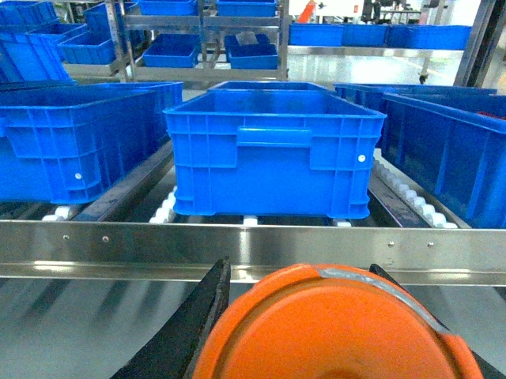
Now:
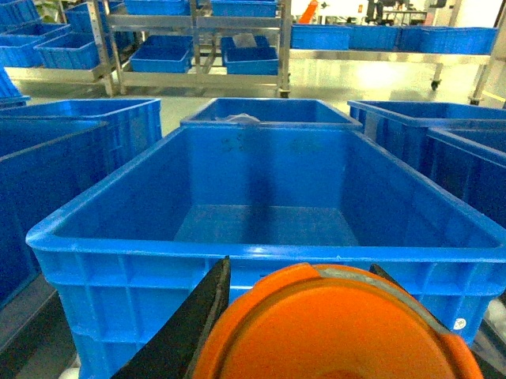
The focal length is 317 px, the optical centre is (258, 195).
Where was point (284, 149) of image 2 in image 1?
[280, 108]
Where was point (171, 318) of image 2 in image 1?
on the gripper
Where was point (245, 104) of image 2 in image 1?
[250, 86]
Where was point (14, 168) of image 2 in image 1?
[116, 106]
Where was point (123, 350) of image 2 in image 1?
[201, 172]
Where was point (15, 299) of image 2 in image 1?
[120, 181]
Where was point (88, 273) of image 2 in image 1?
[190, 127]
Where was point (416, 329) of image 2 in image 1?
on the gripper
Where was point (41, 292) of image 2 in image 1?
[134, 179]
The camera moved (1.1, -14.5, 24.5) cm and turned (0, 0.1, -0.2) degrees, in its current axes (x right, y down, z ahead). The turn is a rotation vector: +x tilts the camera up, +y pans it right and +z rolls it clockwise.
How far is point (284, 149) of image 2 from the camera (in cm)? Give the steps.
Same point in image 1: (280, 108)
Lens distortion: small
With the camera's turn undone = (280, 108) rotated by (0, -0.1, 0.2) degrees = (280, 108)
Parallax in y = 108 - 149 = -41 px
Pixels from centre = 108 - 195 = -87 px
Depth = (focal length * move down - pixels from centre * move ahead) / parallax = (317 * (-14.5) - (-87) * 24.5) / (-41) = (-4596.5 - (-2131.5)) / (-41) = -2465 / (-41) = 60.1 cm
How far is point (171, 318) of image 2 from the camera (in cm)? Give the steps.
Same point in image 1: it moves with the camera, so can't triangulate
Depth by eye: about 6.9 cm
